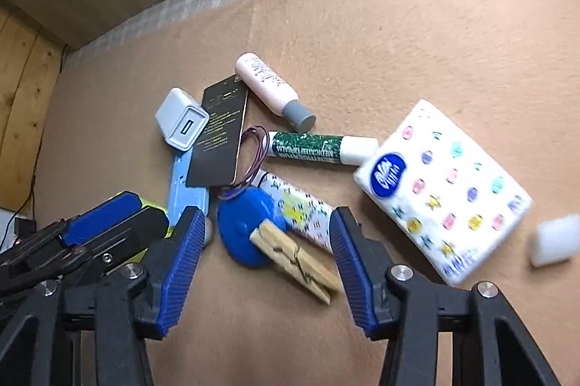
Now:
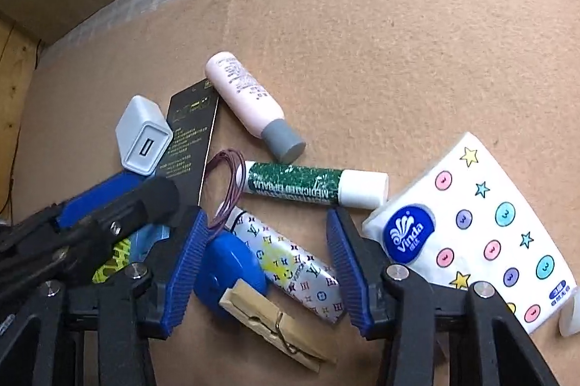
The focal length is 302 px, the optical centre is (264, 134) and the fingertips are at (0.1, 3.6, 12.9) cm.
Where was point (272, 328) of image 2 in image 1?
[292, 258]
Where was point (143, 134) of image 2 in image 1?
[185, 116]
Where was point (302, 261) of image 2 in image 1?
[315, 205]
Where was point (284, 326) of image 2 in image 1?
[302, 256]
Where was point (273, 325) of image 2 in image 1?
[292, 255]
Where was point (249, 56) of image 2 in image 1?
[270, 55]
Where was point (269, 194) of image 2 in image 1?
[288, 156]
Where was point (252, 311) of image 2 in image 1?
[276, 243]
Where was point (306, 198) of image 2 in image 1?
[316, 157]
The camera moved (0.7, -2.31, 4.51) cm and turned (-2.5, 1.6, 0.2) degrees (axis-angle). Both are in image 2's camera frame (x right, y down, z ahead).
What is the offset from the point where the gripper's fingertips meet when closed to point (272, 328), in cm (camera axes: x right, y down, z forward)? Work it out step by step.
Same point in image 1: (292, 258)
Lens distortion: too large to triangulate
Depth ≈ 11.0 cm
Right of the camera ≈ 0.3 cm
Down from the camera ≈ 8.3 cm
From the fingertips = (right, down, depth) - fingertips = (0.3, 8.3, 11.0) - (0.1, 3.6, 12.9) = (0.2, 4.7, -1.9) cm
Between the fingers? no
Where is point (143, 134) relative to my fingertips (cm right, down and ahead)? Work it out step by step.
Same point in image 1: (185, 116)
Lens distortion: small
Corrected for the turn = (185, 116) rotated by (2.5, -1.6, -0.2) degrees = (176, 103)
Shift in x = 176 - 143 = 33 px
Pixels from centre = 176 - 264 = -88 px
Depth = (focal length * move right - pixels from centre * move ahead) / shift = (302 * 0.7 - (-88) * 4.51) / 33 = (211.4 - (-396.88)) / 33 = 608.28 / 33 = 18.4 cm
Right of the camera ≈ -7.8 cm
Down from the camera ≈ 0.0 cm
From the fingertips = (right, down, depth) - fingertips = (-7.8, 0.0, 18.4) - (0.1, 3.6, 12.9) = (-7.9, -3.6, 5.5) cm
Between the fingers? no
